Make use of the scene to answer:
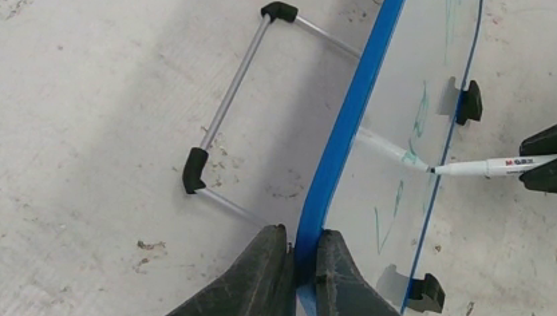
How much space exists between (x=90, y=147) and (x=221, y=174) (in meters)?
0.07

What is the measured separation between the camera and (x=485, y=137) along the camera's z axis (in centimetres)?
43.1

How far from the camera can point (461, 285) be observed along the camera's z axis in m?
0.37

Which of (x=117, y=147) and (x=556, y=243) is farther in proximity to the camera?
(x=556, y=243)

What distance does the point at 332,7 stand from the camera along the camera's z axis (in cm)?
42.5

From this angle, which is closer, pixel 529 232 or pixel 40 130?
pixel 40 130

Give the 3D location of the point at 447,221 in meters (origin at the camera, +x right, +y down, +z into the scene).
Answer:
(0.117, 0.044, 0.390)

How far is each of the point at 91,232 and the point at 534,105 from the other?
0.36 metres

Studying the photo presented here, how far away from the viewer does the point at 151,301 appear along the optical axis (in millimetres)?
303

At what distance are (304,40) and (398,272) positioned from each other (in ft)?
0.60

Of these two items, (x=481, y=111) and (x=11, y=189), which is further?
(x=481, y=111)

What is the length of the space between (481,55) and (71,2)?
0.31 metres

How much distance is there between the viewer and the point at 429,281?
0.33 meters

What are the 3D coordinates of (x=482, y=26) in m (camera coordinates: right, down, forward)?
(0.172, -0.111, 0.477)

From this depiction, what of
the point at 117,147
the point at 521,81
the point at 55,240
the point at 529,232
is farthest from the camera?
the point at 521,81

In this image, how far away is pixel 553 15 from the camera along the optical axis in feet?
1.71

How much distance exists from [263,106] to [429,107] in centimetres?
12.5

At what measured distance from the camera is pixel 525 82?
1.546 feet

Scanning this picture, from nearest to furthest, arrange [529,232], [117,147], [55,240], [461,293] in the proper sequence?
[55,240]
[117,147]
[461,293]
[529,232]

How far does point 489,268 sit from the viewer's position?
38.7cm

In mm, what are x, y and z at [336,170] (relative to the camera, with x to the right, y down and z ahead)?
(15, 3, 143)

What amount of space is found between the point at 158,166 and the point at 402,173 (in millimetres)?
148

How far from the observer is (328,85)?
397 millimetres
